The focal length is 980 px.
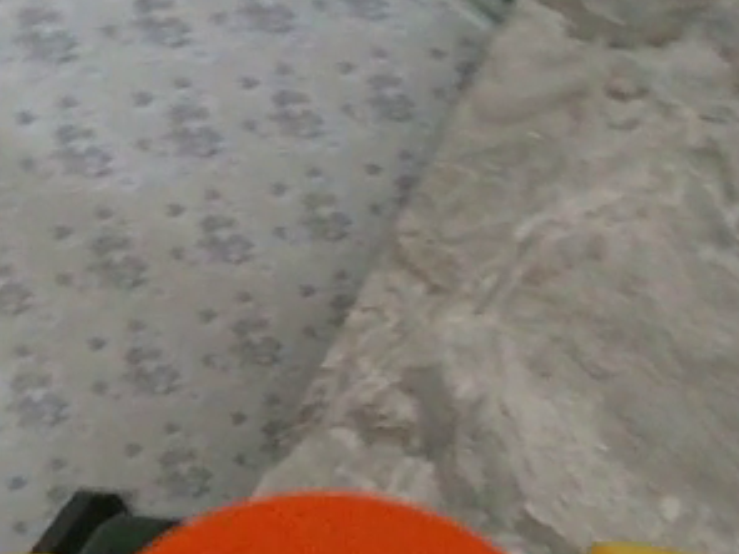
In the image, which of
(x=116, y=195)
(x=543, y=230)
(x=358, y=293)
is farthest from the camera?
(x=358, y=293)

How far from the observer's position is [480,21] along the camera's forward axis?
0.84 m

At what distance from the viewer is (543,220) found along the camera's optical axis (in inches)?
23.65

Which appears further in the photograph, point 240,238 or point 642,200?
point 240,238

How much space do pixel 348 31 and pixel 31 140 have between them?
0.892 feet

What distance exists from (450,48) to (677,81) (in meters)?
0.31

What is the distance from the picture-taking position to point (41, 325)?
2.318ft

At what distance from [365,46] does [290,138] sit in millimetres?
103

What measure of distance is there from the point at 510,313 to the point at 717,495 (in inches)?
7.71

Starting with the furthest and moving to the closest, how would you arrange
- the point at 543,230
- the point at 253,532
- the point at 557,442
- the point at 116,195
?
the point at 116,195
the point at 543,230
the point at 557,442
the point at 253,532

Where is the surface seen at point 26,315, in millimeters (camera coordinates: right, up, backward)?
(-251, -28, -700)

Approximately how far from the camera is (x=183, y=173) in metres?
0.74

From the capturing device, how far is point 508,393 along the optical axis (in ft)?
1.79

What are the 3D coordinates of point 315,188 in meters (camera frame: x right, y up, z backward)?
(-0.044, 0.073, -0.796)

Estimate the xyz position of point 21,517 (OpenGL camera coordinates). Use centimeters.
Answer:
(-25.6, -17.7, -71.0)

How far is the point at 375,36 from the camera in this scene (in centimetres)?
80.8

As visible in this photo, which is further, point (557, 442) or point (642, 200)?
point (642, 200)

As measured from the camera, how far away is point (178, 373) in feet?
2.48

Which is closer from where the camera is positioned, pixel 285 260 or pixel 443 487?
pixel 443 487

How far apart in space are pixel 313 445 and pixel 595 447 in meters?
0.26

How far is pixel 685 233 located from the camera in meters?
0.49

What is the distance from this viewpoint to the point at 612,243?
53.7 cm

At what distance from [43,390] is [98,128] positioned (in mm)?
198
